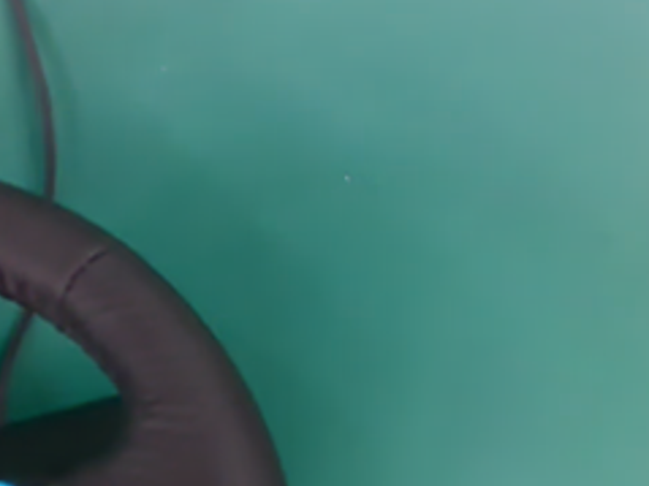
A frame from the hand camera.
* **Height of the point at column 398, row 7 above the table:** 0.0 centimetres
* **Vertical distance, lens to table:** 44.4 centimetres
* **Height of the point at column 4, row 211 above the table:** 10.6 centimetres
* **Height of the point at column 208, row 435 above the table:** 16.3 centimetres
